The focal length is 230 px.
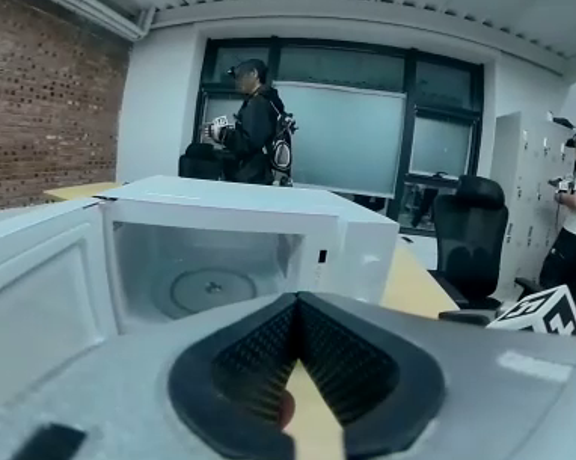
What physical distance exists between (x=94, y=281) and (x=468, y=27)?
3.18 meters

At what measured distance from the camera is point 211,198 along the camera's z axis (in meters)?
0.34

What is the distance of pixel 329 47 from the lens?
2.09 metres

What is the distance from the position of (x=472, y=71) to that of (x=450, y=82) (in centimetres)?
35.2

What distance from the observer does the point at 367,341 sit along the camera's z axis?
0.242ft

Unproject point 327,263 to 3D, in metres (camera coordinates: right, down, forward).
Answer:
(0.061, 0.052, 0.353)

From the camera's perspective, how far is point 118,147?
2480 mm

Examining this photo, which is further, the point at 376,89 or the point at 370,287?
the point at 376,89

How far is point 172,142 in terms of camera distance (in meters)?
2.35

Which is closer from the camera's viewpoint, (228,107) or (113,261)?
(113,261)

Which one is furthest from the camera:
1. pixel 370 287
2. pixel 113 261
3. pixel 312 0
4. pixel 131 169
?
pixel 131 169

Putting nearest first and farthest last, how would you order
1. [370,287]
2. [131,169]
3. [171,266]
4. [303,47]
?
1. [370,287]
2. [171,266]
3. [303,47]
4. [131,169]

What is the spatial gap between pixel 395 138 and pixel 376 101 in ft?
1.54

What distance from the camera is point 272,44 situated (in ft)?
7.07

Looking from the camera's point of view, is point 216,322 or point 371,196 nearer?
point 216,322

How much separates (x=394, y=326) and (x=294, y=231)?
0.843 ft

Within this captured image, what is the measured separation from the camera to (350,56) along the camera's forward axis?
6.978ft

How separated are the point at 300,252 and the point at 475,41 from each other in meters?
2.92

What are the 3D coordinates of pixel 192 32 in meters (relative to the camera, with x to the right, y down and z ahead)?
(-1.156, -2.269, 1.951)

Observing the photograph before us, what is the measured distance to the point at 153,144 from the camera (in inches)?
94.02

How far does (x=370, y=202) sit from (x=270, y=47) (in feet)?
7.27

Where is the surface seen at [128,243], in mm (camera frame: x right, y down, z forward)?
(-261, 30, 339)

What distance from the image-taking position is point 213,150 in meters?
2.07
